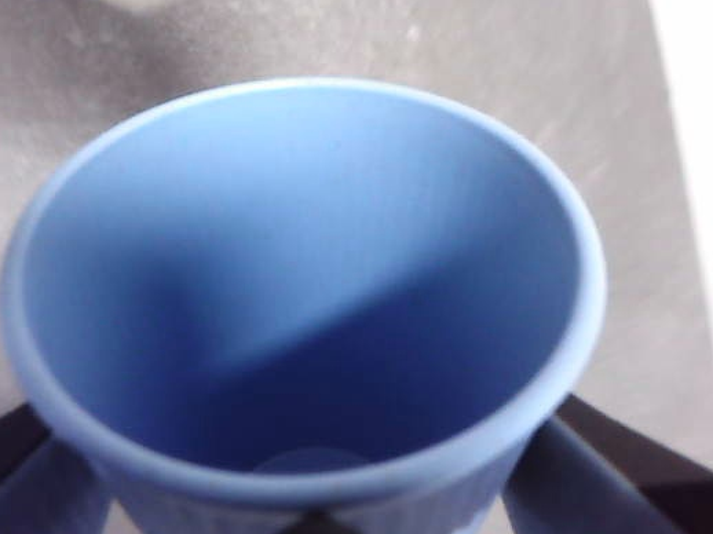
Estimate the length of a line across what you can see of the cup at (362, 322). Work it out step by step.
True span ~ 7.1 cm
Edge pixels: (3, 328), (600, 319)
Apparent span = sqrt((600 - 3)**2 + (328 - 319)**2) = 597 px
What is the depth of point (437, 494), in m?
0.066
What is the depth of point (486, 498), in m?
0.081
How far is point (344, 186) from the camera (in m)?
0.120
